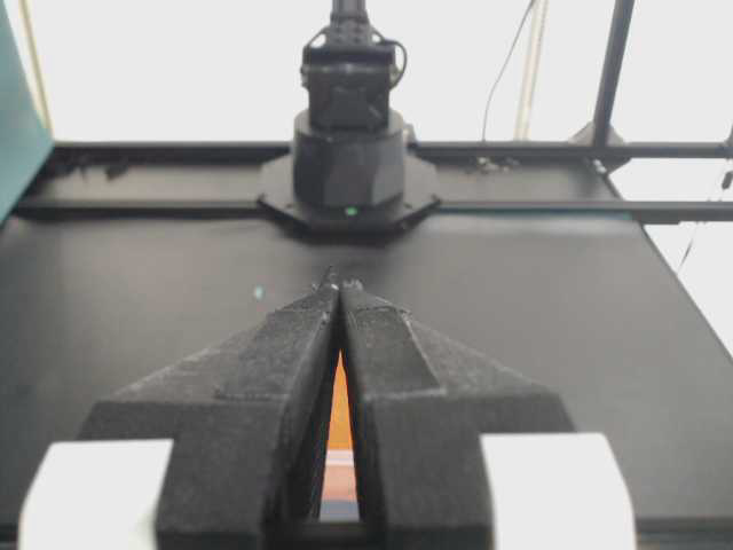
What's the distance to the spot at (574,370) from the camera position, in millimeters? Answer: Close to 602 mm.
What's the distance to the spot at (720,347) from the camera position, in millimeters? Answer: Close to 632 mm.
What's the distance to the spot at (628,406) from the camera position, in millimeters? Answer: Close to 564 mm.
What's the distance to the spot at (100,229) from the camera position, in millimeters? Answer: Close to 802 mm.
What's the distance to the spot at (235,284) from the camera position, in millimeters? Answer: Close to 703 mm.
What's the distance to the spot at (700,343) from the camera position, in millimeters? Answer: Close to 638 mm.
